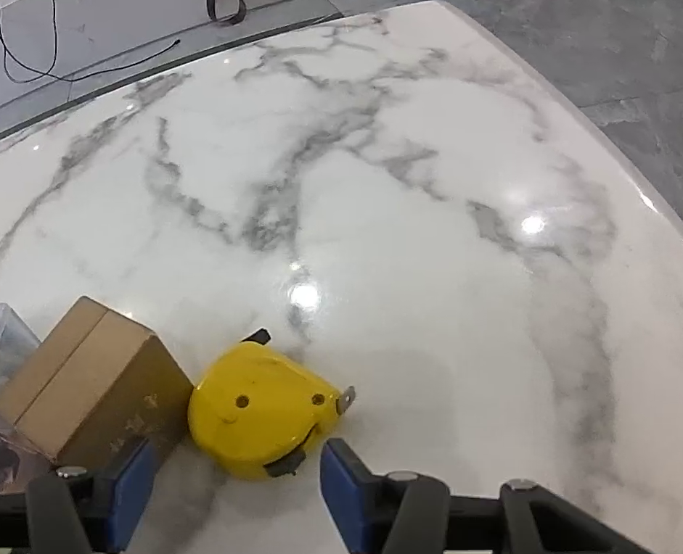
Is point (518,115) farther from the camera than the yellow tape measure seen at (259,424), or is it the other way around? point (518,115)
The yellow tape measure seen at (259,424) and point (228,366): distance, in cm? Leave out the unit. 3.0
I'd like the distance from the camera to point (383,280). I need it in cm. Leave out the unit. 25.8
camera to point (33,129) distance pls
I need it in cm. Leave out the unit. 41.8
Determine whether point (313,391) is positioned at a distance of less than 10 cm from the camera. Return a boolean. false
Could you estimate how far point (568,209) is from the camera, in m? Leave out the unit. 0.273
